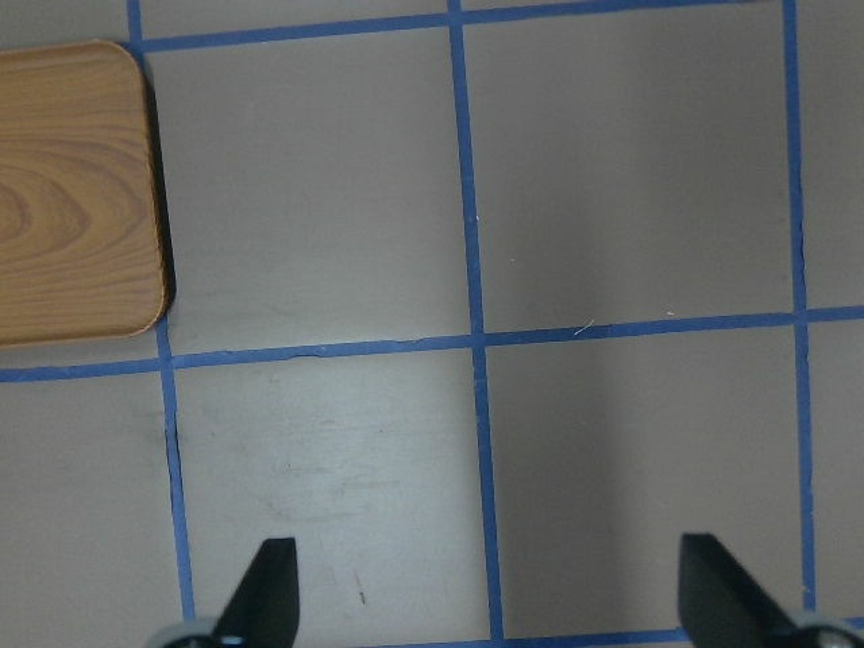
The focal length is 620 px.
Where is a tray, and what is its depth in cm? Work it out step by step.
Pixel: (68, 188)
Opposite edges: (63, 46), (89, 338)
Size in pixels = √((89 - 63)² + (338 - 46)²) = 293 px
True size ≈ 22.0 cm
Depth = focal length · true size / size in pixels = 620 · 22.0 / 293 = 46.6 cm
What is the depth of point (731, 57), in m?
0.457
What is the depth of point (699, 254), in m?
0.466
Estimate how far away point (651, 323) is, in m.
0.470
